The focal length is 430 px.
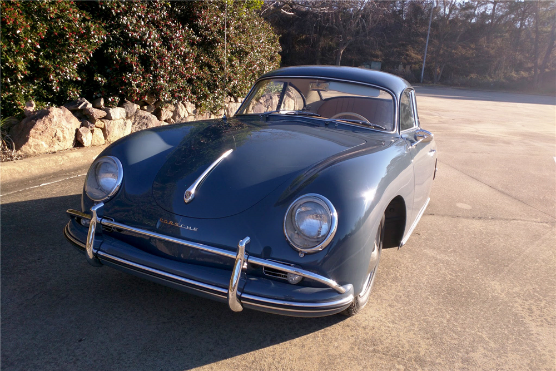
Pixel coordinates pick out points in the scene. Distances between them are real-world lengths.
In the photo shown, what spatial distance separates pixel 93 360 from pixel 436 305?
211 centimetres

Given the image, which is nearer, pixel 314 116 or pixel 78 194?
pixel 314 116

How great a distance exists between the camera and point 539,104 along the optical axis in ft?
75.7

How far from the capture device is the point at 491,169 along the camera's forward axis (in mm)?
7000

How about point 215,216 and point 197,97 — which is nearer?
point 215,216

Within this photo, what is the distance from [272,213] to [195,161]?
27.4 inches

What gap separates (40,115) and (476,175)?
20.0ft

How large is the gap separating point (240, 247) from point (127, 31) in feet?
17.0

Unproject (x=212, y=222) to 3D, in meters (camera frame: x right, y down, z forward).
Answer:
(-0.35, 0.19, 2.26)

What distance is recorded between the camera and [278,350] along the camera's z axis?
2.32 meters

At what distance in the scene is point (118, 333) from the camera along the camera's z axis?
7.64 ft

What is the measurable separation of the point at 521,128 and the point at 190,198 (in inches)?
506

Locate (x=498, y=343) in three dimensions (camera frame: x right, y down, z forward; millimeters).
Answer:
(1286, 921, 2508)

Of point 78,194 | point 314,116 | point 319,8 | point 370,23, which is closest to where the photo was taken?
point 314,116

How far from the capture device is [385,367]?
224 cm

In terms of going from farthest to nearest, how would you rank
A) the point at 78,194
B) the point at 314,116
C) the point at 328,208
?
the point at 78,194 → the point at 314,116 → the point at 328,208

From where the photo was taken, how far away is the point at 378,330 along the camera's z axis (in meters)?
2.56

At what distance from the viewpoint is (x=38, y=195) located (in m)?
4.27

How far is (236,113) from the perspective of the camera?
155 inches

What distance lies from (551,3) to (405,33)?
12369mm

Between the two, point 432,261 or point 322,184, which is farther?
point 432,261

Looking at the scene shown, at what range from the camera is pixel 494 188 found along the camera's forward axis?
19.4 feet

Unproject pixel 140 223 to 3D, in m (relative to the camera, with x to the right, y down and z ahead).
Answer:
(-0.76, 0.21, 2.40)
